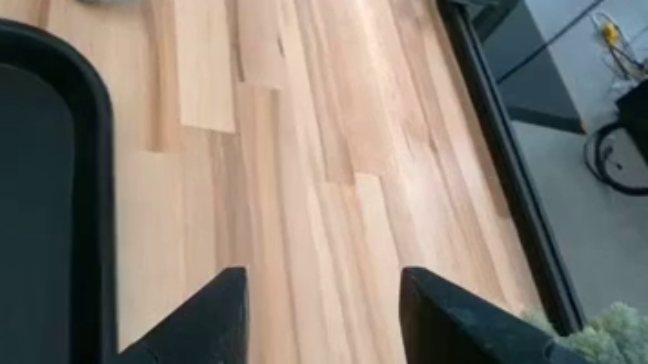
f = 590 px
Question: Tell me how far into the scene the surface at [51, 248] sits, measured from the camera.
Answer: 324 millimeters

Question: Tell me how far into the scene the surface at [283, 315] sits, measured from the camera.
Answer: 376 millimeters

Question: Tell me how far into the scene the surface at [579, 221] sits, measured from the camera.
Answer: 2115 millimeters

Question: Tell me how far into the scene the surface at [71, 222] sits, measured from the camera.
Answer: 338 millimeters

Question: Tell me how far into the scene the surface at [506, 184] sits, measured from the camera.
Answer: 554 millimeters

